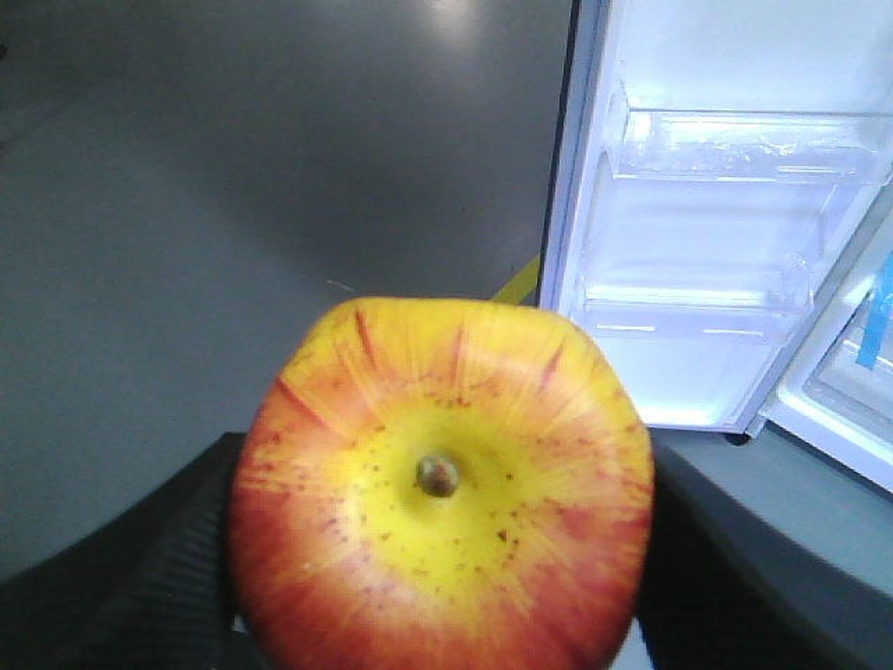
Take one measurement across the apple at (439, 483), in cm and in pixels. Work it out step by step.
Real size ≈ 6.0 cm
Edge pixels: (233, 483), (652, 483)
Size in the image = 652 − 233 = 419 px
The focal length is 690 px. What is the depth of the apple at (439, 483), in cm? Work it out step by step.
Distance from the camera = focal length × real size / size in the image = 690 × 6.0 / 419 = 9.9 cm
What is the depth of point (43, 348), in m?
1.458
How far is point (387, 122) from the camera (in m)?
1.902
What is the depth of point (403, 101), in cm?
196.4
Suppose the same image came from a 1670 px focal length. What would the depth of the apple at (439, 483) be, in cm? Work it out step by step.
Distance from the camera = focal length × real size / size in the image = 1670 × 6.0 / 419 = 23.9 cm
